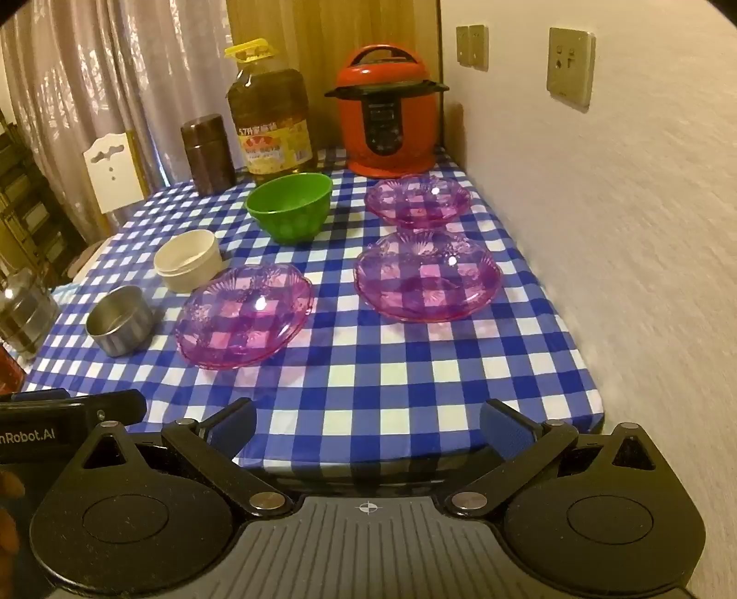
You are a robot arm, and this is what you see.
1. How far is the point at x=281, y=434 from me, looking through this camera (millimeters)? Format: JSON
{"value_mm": 313}
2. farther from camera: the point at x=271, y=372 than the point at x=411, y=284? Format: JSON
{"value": false}
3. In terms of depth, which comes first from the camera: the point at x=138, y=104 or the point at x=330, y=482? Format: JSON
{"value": "point at x=330, y=482"}
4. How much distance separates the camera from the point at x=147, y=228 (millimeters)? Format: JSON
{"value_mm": 677}
